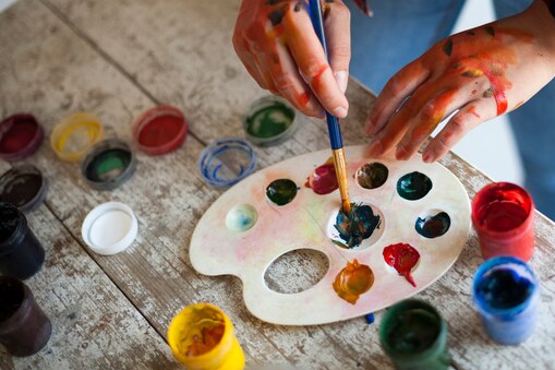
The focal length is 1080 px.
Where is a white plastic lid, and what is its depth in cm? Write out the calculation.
Location: (109, 228)
Endpoints: (84, 240), (134, 215)
Size in pixels = √((134 − 84)² + (240 − 215)²) = 56 px
True size ≈ 4.5 cm
Depth = focal length × true size ÷ size in pixels = 1080 × 4.5 ÷ 56 = 86.8 cm
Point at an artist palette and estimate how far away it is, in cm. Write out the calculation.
Location: (314, 227)
Endpoints: (190, 253), (469, 214)
Size in pixels = √((469 − 190)² + (253 − 214)²) = 282 px
True size ≈ 21.5 cm
Depth = focal length × true size ÷ size in pixels = 1080 × 21.5 ÷ 282 = 82.3 cm
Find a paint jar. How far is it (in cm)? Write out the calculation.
Location: (506, 299)
Endpoints: (499, 257), (514, 344)
Size in pixels = √((514 − 499)² + (344 − 257)²) = 88 px
True size ≈ 6.0 cm
Depth = focal length × true size ÷ size in pixels = 1080 × 6.0 ÷ 88 = 73.6 cm
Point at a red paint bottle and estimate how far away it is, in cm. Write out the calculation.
Location: (504, 221)
Endpoints: (495, 183), (513, 255)
Size in pixels = √((513 − 495)² + (255 − 183)²) = 74 px
True size ≈ 5.3 cm
Depth = focal length × true size ÷ size in pixels = 1080 × 5.3 ÷ 74 = 77.4 cm
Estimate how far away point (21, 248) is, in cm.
82.7
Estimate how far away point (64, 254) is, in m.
0.86
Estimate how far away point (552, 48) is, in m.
0.81
